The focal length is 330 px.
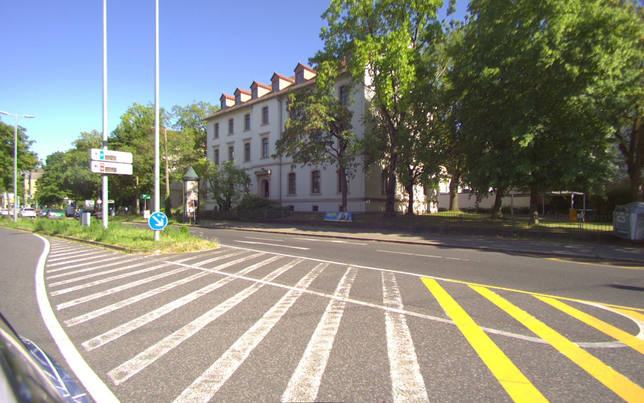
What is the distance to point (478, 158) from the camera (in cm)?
2030

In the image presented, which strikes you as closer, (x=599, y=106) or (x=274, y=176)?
(x=599, y=106)

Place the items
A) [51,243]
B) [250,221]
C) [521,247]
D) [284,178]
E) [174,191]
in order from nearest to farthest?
[521,247] < [51,243] < [250,221] < [284,178] < [174,191]

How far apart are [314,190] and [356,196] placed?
5.61 m

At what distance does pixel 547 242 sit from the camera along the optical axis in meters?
14.0

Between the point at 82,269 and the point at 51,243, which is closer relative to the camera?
the point at 82,269

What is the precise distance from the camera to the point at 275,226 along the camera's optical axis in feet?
92.5

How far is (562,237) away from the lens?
47.8ft

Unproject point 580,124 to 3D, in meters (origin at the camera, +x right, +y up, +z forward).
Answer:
(11.64, 3.25, 14.80)

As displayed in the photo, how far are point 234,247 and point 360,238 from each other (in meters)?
7.21

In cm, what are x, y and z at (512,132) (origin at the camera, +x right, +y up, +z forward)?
(937, 318, 1604)

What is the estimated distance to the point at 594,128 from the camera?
47.8ft

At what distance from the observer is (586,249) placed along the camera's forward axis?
12.3 metres

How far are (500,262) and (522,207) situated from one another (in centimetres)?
3716

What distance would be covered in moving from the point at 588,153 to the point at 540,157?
72.2 inches

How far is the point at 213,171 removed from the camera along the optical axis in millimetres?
37428

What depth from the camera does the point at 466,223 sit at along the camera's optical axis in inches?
806

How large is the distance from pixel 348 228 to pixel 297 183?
43.7 feet

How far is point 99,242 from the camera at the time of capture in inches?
504

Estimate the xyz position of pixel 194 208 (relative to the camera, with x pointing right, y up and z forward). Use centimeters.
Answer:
(-1186, -77, 3244)

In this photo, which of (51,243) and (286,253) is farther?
(51,243)

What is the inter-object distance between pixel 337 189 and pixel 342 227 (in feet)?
28.7

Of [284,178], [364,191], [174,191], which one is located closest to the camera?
[364,191]
